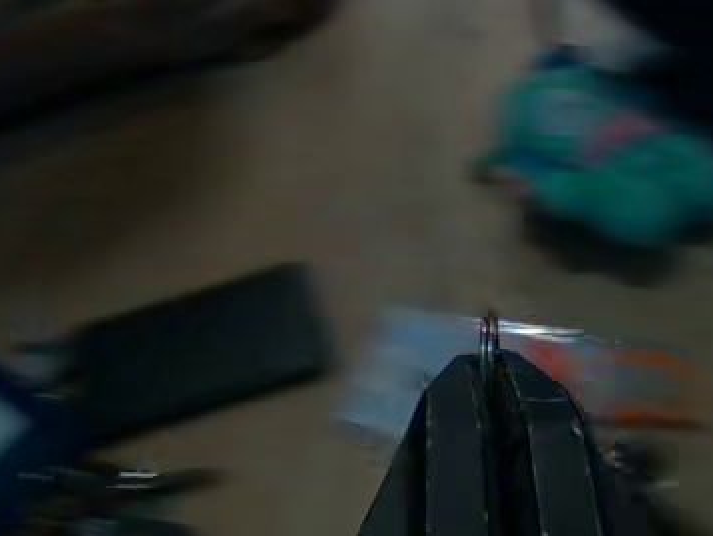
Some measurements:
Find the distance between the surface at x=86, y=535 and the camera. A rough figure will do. Around 26cm
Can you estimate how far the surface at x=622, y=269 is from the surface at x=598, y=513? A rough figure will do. Around 24cm
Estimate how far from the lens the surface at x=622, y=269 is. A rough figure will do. Around 29cm
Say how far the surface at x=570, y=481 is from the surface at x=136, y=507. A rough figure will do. Around 23cm
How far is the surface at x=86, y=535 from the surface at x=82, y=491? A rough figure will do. Around 2cm
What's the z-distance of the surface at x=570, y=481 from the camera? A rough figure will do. Around 7cm
